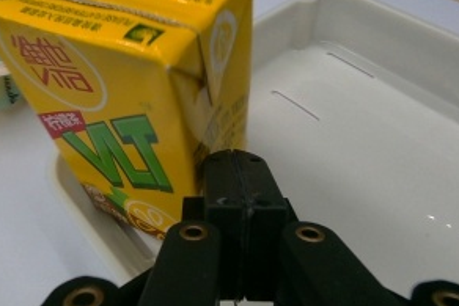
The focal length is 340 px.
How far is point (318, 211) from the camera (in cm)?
16.8
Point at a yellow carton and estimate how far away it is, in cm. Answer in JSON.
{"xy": [120, 38], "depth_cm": 7.5}
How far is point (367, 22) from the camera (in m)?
0.216
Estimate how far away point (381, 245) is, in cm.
15.6
